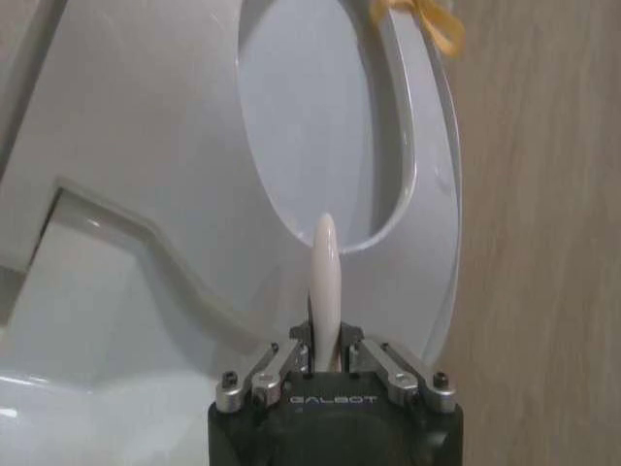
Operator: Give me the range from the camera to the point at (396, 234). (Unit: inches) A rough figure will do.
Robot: 13in
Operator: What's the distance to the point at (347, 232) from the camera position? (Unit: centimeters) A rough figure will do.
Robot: 36cm
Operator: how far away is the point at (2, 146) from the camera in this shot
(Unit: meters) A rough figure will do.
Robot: 0.18m
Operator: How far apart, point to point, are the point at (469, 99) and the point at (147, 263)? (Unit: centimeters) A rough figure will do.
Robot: 83cm
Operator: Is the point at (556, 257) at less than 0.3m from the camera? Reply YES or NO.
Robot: NO
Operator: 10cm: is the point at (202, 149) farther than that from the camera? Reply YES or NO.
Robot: YES
